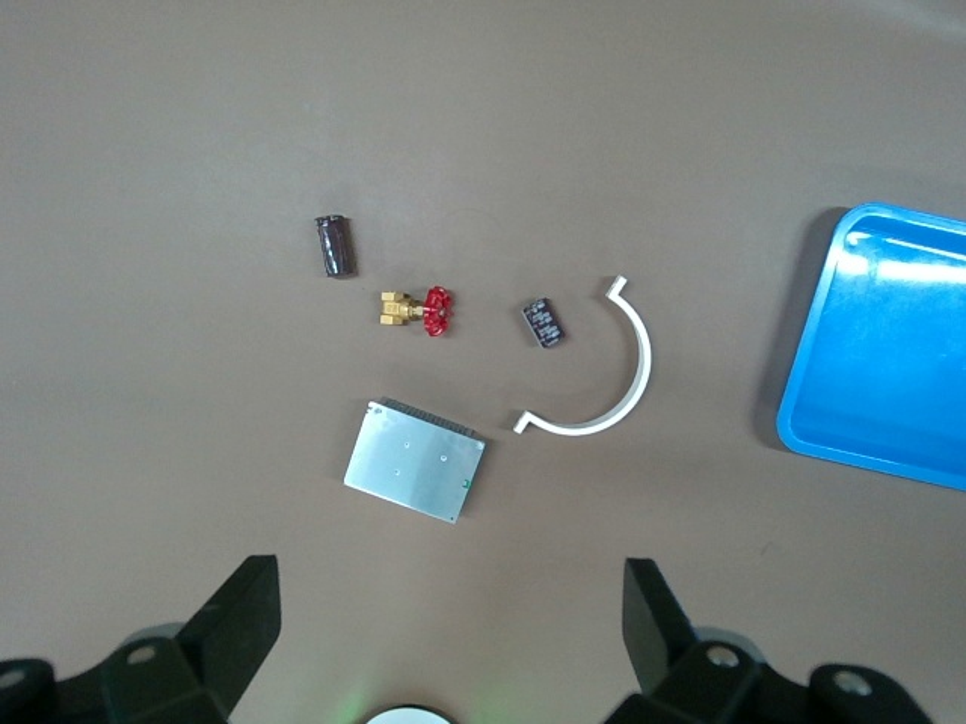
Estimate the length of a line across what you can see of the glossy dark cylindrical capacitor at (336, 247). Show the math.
Actual size ≈ 6.2 cm
Opposite edges: (331, 216), (342, 276)
Apparent size = √((342 − 331)² + (276 − 216)²) = 61 px
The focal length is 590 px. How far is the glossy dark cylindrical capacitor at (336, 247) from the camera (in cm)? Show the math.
Distance = focal length × actual size / apparent size = 590 × 6.2 / 61 = 60.0 cm
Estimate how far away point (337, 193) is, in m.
0.620
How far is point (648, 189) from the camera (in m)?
0.607
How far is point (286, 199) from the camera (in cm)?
62.3
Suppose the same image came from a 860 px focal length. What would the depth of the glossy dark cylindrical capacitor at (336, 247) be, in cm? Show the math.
Distance = focal length × actual size / apparent size = 860 × 6.2 / 61 = 87.4 cm
